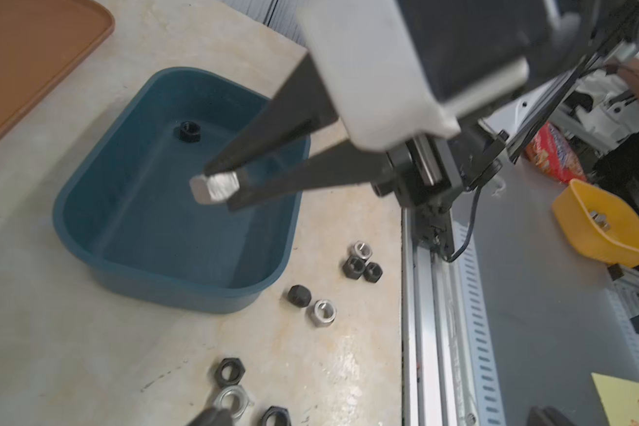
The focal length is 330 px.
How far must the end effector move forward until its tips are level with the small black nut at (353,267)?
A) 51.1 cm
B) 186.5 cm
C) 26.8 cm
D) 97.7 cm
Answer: C) 26.8 cm
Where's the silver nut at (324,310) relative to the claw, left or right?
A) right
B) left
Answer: B) left
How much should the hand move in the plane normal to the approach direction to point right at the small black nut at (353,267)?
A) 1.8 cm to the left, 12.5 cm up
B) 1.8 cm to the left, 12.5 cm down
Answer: B) 1.8 cm to the left, 12.5 cm down
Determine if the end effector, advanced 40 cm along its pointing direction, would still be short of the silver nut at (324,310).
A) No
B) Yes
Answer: A) No
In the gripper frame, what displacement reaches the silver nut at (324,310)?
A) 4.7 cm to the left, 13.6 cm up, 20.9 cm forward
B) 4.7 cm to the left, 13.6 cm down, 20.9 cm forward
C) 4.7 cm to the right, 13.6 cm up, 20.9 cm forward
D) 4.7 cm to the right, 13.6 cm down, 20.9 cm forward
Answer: B) 4.7 cm to the left, 13.6 cm down, 20.9 cm forward
